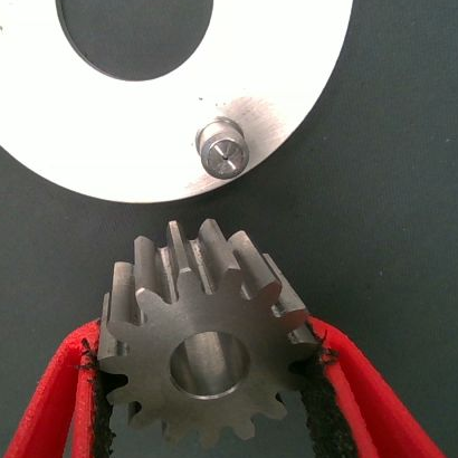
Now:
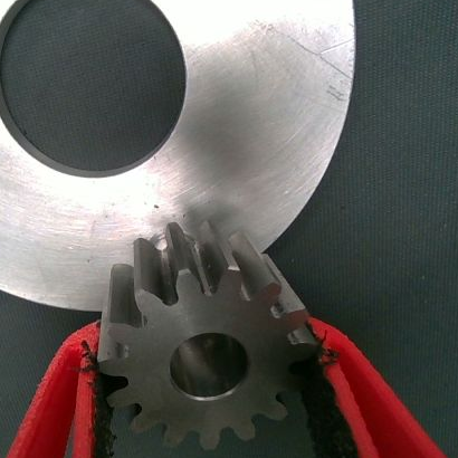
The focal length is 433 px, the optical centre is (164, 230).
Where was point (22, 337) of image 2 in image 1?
[99, 240]
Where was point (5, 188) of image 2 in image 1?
[75, 100]
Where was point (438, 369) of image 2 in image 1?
out of view
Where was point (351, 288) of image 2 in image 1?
[383, 161]
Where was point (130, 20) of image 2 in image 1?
out of view
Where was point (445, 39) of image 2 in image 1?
out of view
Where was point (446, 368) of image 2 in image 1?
out of view
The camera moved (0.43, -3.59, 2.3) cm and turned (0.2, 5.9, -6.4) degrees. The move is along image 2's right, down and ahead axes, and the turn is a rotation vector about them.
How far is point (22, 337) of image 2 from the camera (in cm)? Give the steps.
In image 1: (99, 240)
Lens distortion: small
With the camera's turn undone = (99, 240) rotated by (-0.2, -5.9, 6.4) degrees = (52, 232)
Shift in y = 232 − 337 = -105 px
Pixels from centre = 232 − 230 = 2 px
Depth = (focal length × move down − pixels from centre × move ahead) / shift = (433 × (-3.59) − 2 × 2.3) / (-105) = (-1554.47 − 4.6) / (-105) = -1559.07 / (-105) = 14.8 cm
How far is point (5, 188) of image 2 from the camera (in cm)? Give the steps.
In image 1: (75, 100)
Lens distortion: small
With the camera's turn undone = (75, 100) rotated by (-0.2, -5.9, 6.4) degrees = (43, 87)
Shift in y = 87 − 188 = -101 px
Pixels from centre = 87 − 230 = -143 px
Depth = (focal length × move down − pixels from centre × move ahead) / shift = (433 × (-3.59) − (-143) × 2.3) / (-101) = (-1554.47 − (-328.9)) / (-101) = -1225.57 / (-101) = 12.1 cm
